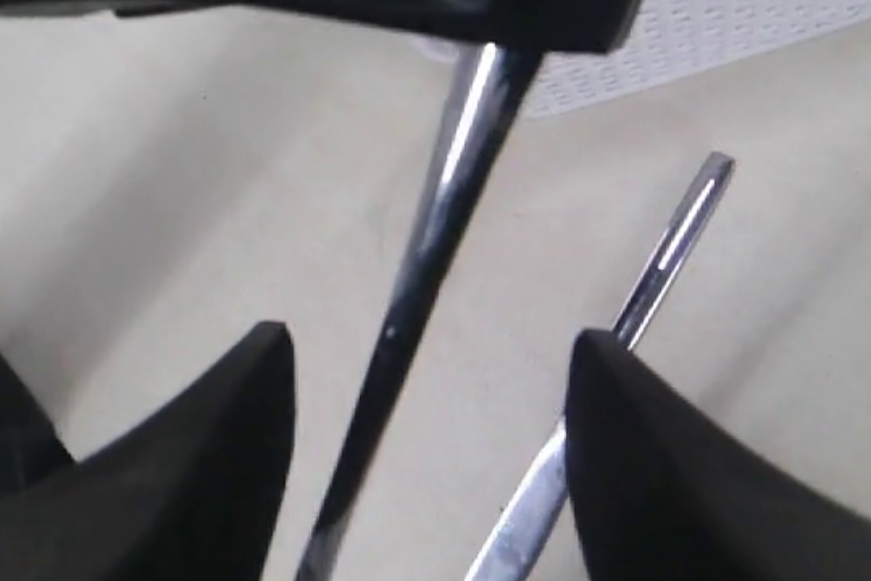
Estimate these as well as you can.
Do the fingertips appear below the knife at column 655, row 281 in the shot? yes
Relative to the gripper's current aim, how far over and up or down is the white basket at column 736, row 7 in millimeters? right by 106 mm and up by 36 mm
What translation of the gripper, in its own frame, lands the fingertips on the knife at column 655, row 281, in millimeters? right by 91 mm, down by 64 mm and forward by 163 mm
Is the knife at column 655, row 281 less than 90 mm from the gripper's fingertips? no
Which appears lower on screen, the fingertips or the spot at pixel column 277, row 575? the spot at pixel column 277, row 575
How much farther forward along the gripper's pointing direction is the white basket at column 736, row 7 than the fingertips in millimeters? 163 mm
